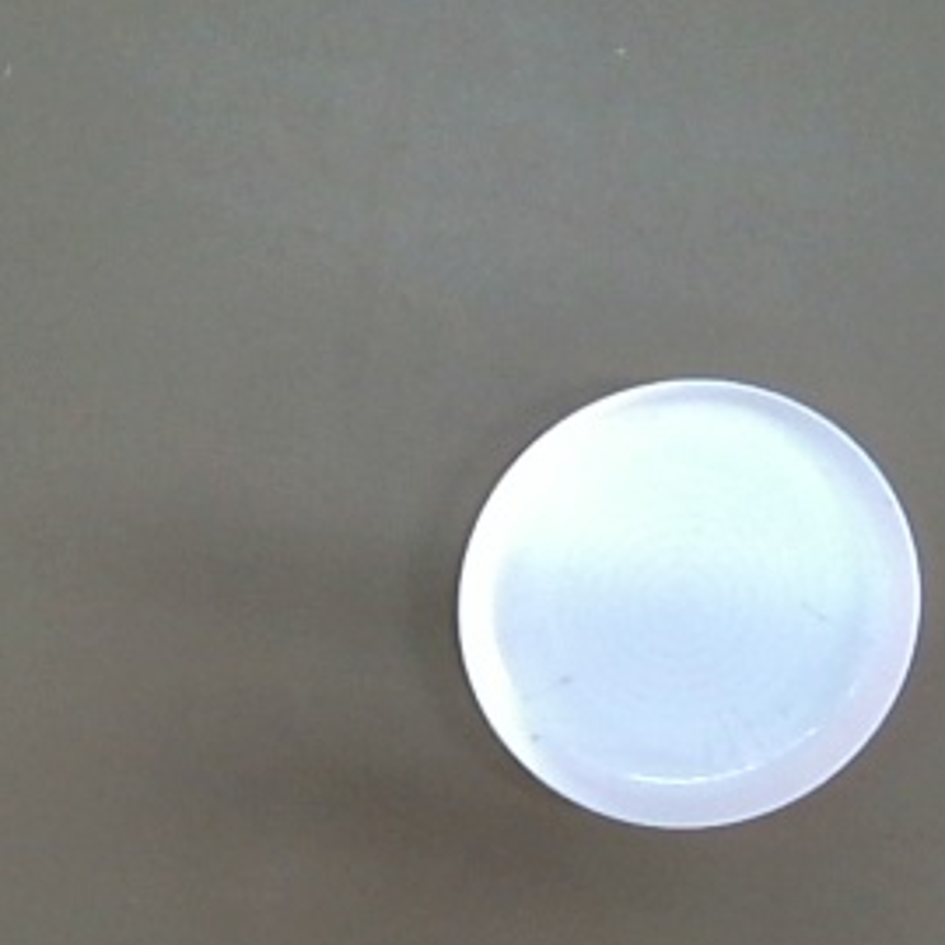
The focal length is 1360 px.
Width-wise, the white plate at (691, 575) comes in at 18.5 centimeters.
The white plate at (691, 575) is at a depth of 55.7 centimeters.
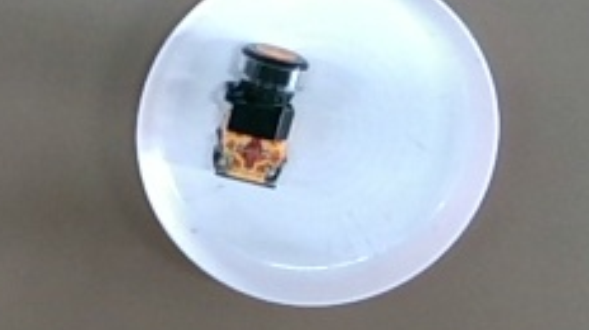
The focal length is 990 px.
The white plate is at a depth of 51.5 centimeters.
